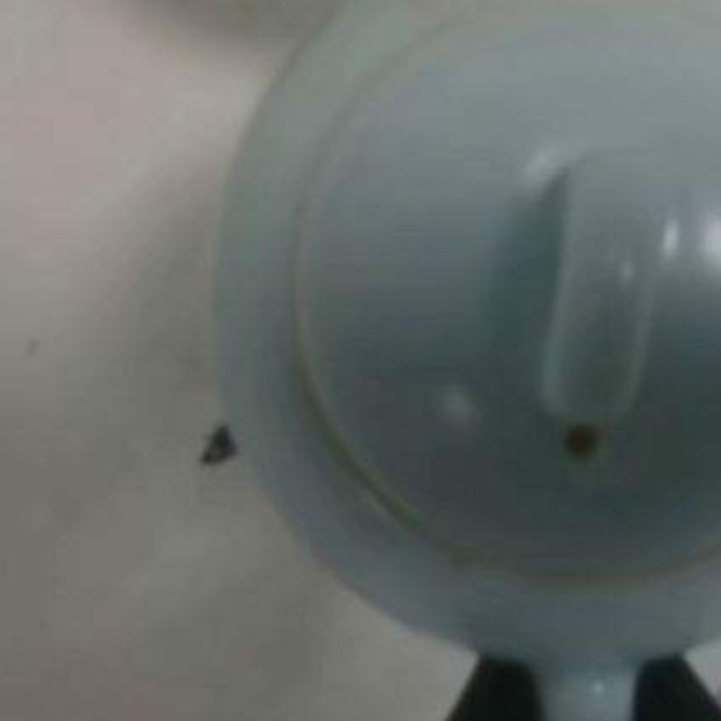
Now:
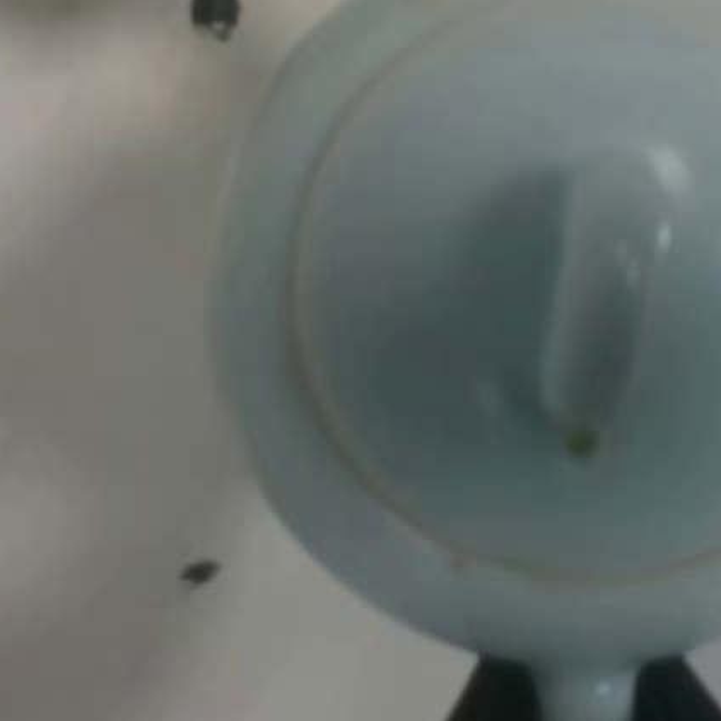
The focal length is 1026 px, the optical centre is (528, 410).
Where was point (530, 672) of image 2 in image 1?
on the gripper
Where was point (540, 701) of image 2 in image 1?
on the gripper
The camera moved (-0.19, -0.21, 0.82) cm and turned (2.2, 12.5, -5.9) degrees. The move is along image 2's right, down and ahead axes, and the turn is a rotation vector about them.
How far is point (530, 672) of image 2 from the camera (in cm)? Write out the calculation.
Match in image 1: it moves with the camera, so can't triangulate
Estimated depth ≈ 10.8 cm
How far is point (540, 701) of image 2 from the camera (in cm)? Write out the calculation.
Match in image 1: it moves with the camera, so can't triangulate
Estimated depth ≈ 10.3 cm
